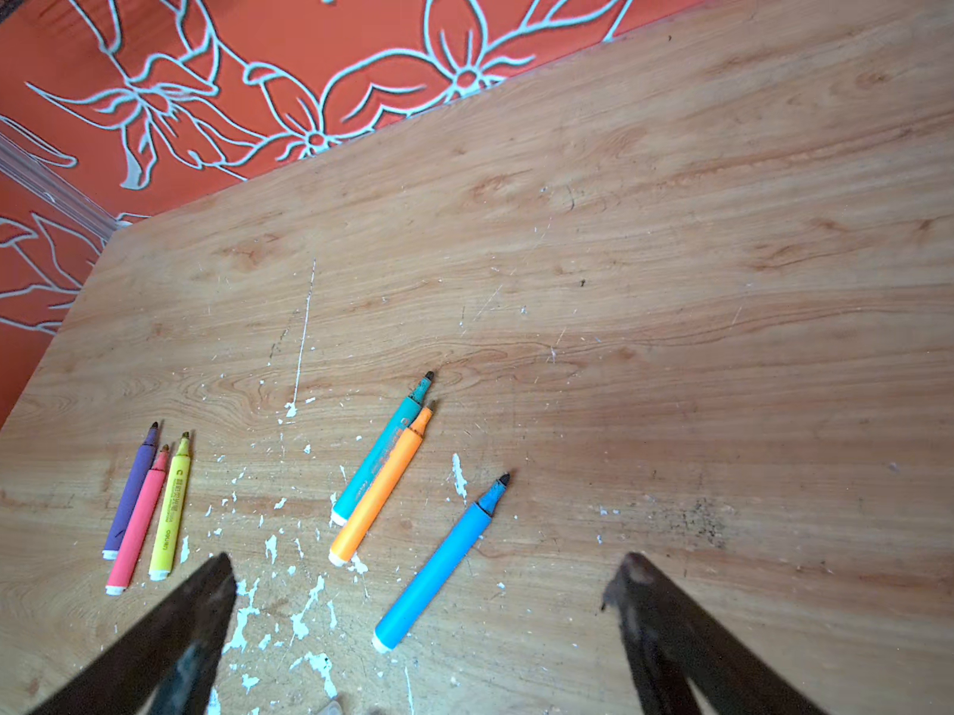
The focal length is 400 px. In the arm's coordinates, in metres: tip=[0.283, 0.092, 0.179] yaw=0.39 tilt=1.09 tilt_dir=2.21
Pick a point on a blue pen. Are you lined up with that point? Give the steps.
Blue pen: at (392, 629)
Going straight down, the gripper lands at: (551, 597)
Gap right in the image ≈ -0.092 m
Gap up in the image ≈ -0.013 m
Image right, in the arm's axes = (cos(yaw), sin(yaw)) = (cos(0.39), sin(0.39)) = (0.925, 0.380)
Image up, in the arm's axes = (-sin(yaw), cos(yaw)) = (-0.380, 0.925)
Move = gap right · image right + gap up · image up = -0.092 · (0.925, 0.380) + (-0.013) · (-0.380, 0.925) = (-0.080, -0.047) m
Goal = tip + move = (0.283, 0.092) + (-0.080, -0.047) = (0.203, 0.045) m
Distance to move = √((-0.080)² + (-0.047)²) = 0.093 m
Lined up (within 0.02 m)? 0.093 ≥ 0.02, so no
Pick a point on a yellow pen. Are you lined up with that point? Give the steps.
Yellow pen: at (182, 463)
Going straight down, the gripper lands at: (551, 597)
Gap right in the image ≈ -0.326 m
Gap up in the image ≈ 0.111 m
Image right, in the arm's axes = (cos(yaw), sin(yaw)) = (cos(0.39), sin(0.39)) = (0.925, 0.380)
Image up, in the arm's axes = (-sin(yaw), cos(yaw)) = (-0.380, 0.925)
Move = gap right · image right + gap up · image up = -0.326 · (0.925, 0.380) + 0.111 · (-0.380, 0.925) = (-0.344, -0.021) m
Goal = tip + move = (0.283, 0.092) + (-0.344, -0.021) = (-0.061, 0.071) m
Distance to move = √((-0.344)² + (-0.021)²) = 0.345 m
Lined up (within 0.02 m)? 0.345 ≥ 0.02, so no
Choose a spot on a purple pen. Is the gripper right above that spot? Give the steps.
Purple pen: at (146, 453)
Going straight down, the gripper lands at: (551, 597)
Gap right in the image ≈ -0.384 m
Gap up in the image ≈ 0.129 m
Image right, in the arm's axes = (cos(yaw), sin(yaw)) = (cos(0.39), sin(0.39)) = (0.925, 0.380)
Image up, in the arm's axes = (-sin(yaw), cos(yaw)) = (-0.380, 0.925)
Move = gap right · image right + gap up · image up = -0.384 · (0.925, 0.380) + 0.129 · (-0.380, 0.925) = (-0.404, -0.027) m
Goal = tip + move = (0.283, 0.092) + (-0.404, -0.027) = (-0.121, 0.065) m
Distance to move = √((-0.404)² + (-0.027)²) = 0.405 m
Lined up (within 0.02 m)? 0.405 ≥ 0.02, so no
